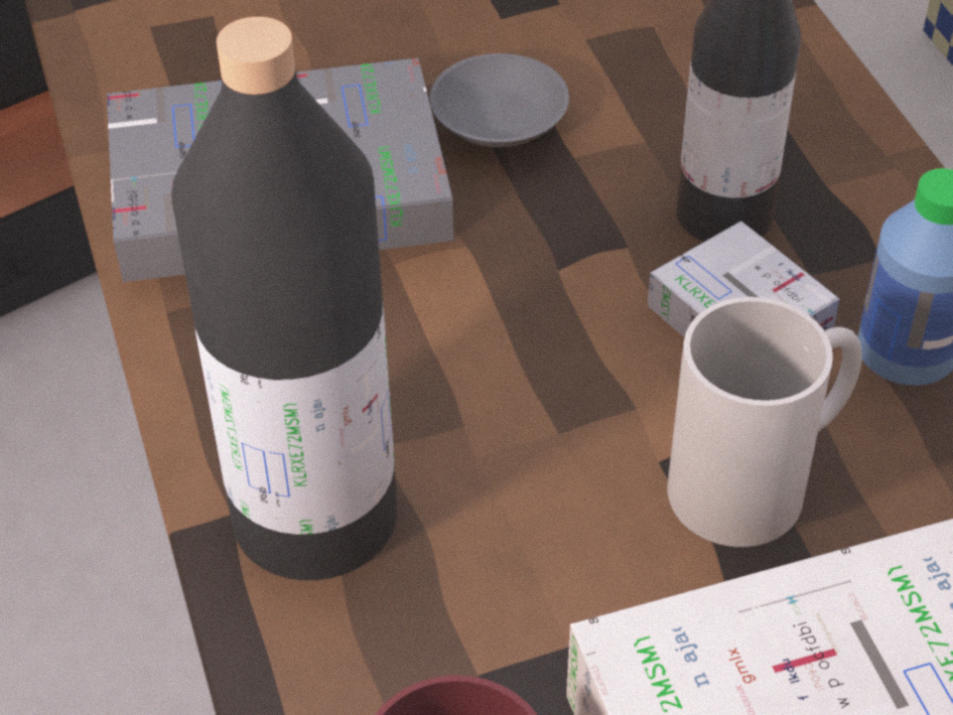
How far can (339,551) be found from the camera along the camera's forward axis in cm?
88.6

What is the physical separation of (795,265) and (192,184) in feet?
1.351

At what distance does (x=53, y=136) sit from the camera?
2350 millimetres

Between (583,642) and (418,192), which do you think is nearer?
(583,642)

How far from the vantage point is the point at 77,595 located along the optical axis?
186.8 cm

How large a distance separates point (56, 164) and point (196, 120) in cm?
127.9

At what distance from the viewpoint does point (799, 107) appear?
1152 mm

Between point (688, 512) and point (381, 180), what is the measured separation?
0.955ft

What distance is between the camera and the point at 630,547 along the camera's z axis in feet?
2.989

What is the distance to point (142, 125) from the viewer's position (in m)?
1.093

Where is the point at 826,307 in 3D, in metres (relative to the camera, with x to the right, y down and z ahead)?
(0.199, -0.028, 0.989)

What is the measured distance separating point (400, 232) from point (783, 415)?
0.312m

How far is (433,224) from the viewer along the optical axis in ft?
3.468

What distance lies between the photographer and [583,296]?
103.6 cm

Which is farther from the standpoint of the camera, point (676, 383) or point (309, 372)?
point (676, 383)

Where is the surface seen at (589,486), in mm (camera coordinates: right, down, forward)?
(61, 69, 939)
